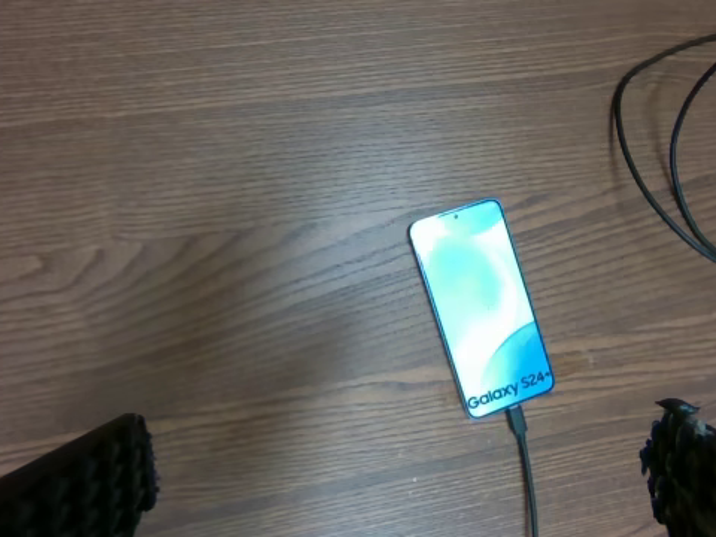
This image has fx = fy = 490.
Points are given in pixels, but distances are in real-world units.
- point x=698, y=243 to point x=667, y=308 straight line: 0.06 m
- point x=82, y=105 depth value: 0.34 m
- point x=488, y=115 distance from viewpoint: 0.38 m
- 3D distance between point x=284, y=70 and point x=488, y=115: 0.16 m
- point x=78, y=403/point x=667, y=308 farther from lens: Point x=667, y=308
